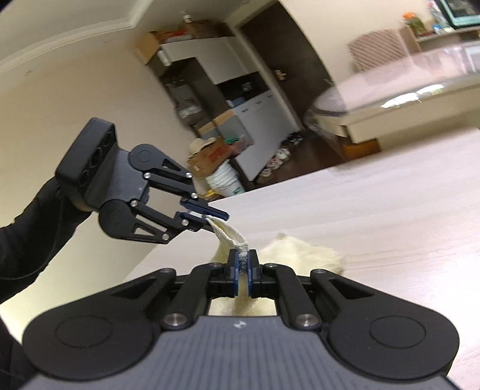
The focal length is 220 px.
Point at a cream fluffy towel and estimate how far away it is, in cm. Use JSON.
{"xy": [292, 252], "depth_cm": 26.7}
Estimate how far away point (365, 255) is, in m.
0.196
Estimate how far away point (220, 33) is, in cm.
252.0
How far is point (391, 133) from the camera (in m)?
0.262
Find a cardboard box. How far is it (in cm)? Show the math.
Position in the image: (204, 163)
Edges: (202, 148), (216, 168)
Size in pixels = √((216 - 202)² + (168 - 148)²) = 24 px
True size ≈ 24.2 cm
Depth = focal length × true size / size in pixels = 220 × 24.2 / 24 = 221.8 cm
